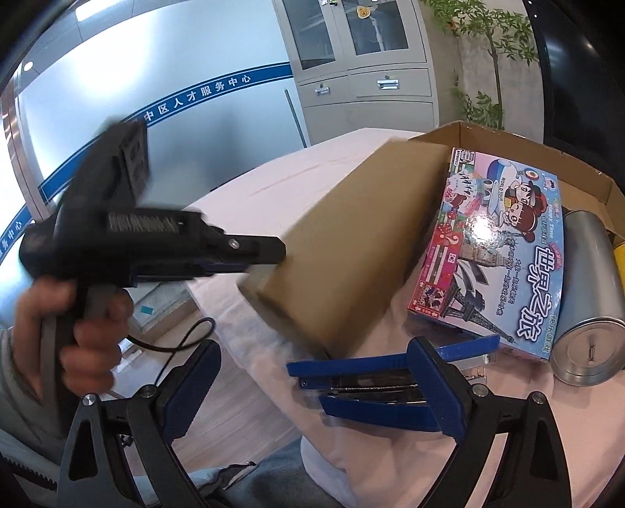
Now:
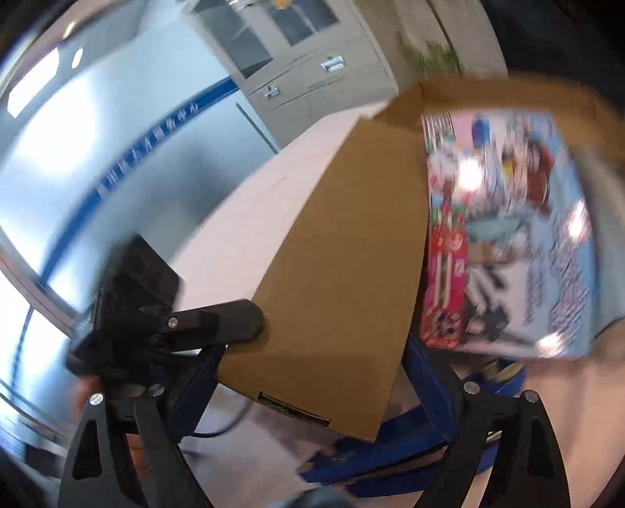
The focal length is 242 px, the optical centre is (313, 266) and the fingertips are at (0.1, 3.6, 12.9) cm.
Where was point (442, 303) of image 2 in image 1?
[433, 280]
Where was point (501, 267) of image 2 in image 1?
[485, 266]
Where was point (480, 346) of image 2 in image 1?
[458, 320]
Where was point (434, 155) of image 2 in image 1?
[454, 175]
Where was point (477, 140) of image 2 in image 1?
[490, 174]
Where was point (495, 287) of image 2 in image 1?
[477, 280]
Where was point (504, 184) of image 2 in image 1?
[502, 209]
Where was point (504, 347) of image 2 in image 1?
[477, 327]
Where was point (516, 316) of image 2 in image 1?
[491, 306]
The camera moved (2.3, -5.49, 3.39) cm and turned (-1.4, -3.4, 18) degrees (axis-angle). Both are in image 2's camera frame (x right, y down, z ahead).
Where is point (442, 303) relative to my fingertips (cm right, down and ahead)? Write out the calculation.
Same point in image 1: (433, 280)
Lens distortion: too large to triangulate
Depth by eye ≈ 15.8 cm
Right of the camera ≈ 9.5 cm
Down from the camera ≈ 2.7 cm
From the fingertips = (right, down, depth) − fingertips = (9.5, 2.7, 15.8) − (0.1, 3.6, 12.9) = (9.4, -0.9, 2.9) cm
Would closing now pinch that exact spot? no
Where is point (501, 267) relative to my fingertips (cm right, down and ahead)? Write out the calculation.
Same point in image 1: (485, 266)
Lens distortion: too large to triangulate
Depth by eye ≈ 13.3 cm
Right of the camera ≈ 13.3 cm
Down from the camera ≈ 0.1 cm
From the fingertips = (right, down, depth) − fingertips = (13.3, 0.1, 13.3) − (0.1, 3.6, 12.9) = (13.2, -3.5, 0.4) cm
Would closing now pinch that exact spot? no
